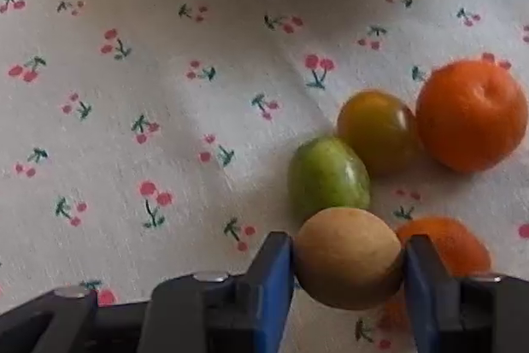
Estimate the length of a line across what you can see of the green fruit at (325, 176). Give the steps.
Actual size ≈ 2.6 cm
Edge pixels: (288, 184), (365, 168)
Size in pixels = √((365 - 288)² + (184 - 168)²) = 79 px
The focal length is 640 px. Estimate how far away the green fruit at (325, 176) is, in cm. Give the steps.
Depth = focal length × actual size / size in pixels = 640 × 2.6 / 79 = 21.1 cm
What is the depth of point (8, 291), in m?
0.192
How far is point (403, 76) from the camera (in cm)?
26.4
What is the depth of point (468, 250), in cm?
18.7
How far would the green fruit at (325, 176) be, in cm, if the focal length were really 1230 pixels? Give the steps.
Depth = focal length × actual size / size in pixels = 1230 × 2.6 / 79 = 40.5 cm
